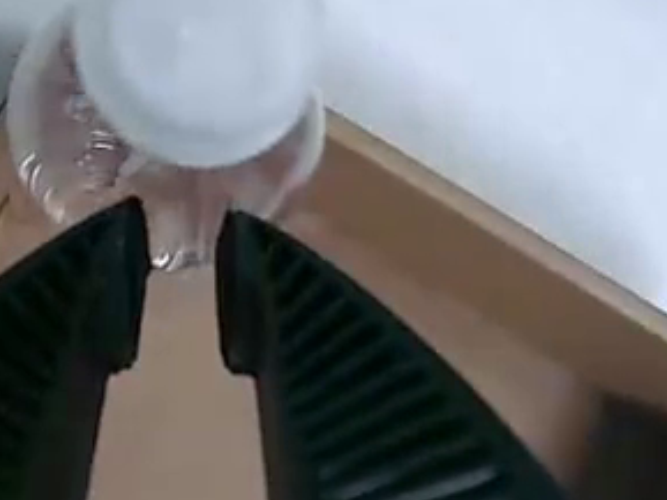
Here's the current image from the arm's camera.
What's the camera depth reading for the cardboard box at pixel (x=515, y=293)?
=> That's 8.4 in.
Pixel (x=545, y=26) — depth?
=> Roughly 9.9 in.
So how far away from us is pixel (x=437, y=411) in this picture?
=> It's about 4.0 in away.
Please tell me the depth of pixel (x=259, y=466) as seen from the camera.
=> I'd estimate 8.7 in.
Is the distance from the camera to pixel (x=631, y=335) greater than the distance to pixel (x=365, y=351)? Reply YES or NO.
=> YES
